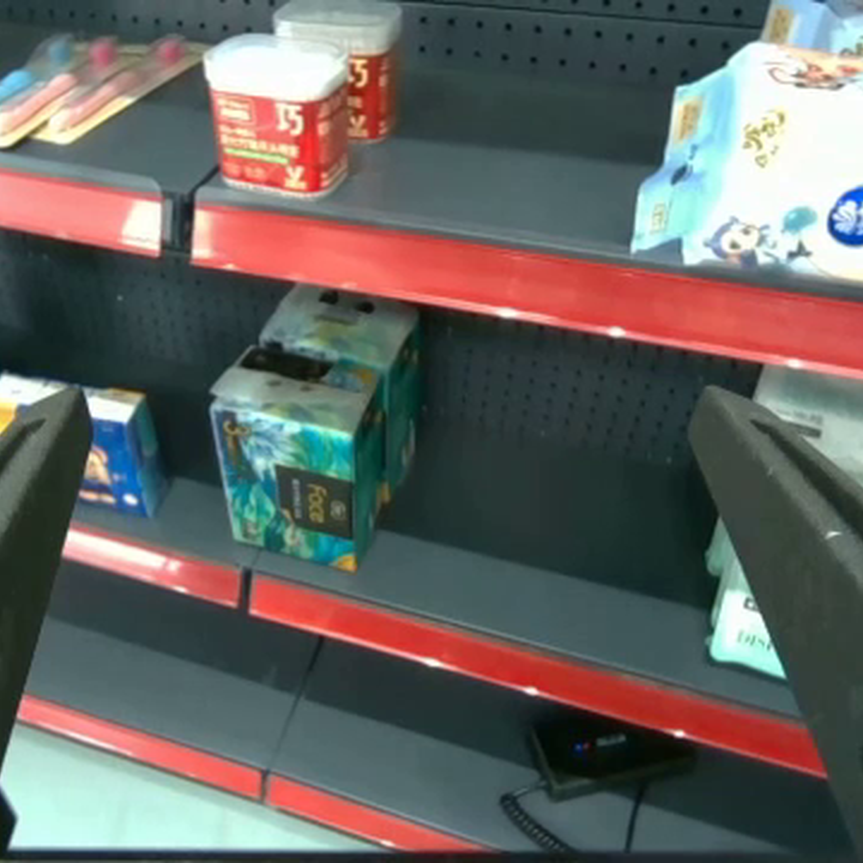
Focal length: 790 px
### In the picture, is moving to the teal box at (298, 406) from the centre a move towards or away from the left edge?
towards

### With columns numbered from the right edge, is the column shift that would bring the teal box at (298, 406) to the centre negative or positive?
negative

